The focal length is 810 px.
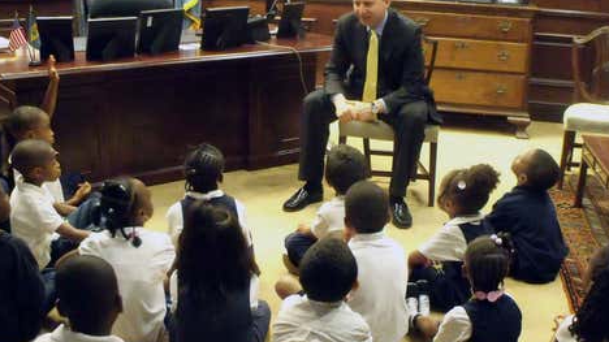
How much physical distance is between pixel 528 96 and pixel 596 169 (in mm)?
2511

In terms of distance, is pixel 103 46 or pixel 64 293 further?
pixel 103 46

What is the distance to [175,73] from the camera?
448 cm

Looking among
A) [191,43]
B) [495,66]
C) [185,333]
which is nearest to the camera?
[185,333]

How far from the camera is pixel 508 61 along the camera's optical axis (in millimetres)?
5776

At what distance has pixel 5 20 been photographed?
230 inches

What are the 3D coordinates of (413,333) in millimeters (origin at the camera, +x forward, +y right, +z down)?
(2969, 402, 602)

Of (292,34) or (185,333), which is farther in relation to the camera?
(292,34)

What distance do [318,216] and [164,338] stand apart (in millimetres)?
760

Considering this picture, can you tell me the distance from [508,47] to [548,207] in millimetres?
2686

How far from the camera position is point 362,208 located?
2.63m

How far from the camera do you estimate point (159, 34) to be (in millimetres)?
4467

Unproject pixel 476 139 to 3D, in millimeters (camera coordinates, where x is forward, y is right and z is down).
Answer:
(5744, 1238, -224)

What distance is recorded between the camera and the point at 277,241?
12.6 ft

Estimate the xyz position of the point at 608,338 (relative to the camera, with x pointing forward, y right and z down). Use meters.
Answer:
(2.16, 0.82, 0.46)

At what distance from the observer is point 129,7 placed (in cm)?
513

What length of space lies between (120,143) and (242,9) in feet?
3.50

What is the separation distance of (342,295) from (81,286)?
69cm

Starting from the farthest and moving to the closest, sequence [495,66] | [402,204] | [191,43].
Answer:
[495,66]
[191,43]
[402,204]

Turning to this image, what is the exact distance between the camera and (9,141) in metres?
3.93

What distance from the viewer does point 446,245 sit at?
9.84ft

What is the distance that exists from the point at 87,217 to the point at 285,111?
1.78 meters

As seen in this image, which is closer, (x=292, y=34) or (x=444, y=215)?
(x=444, y=215)
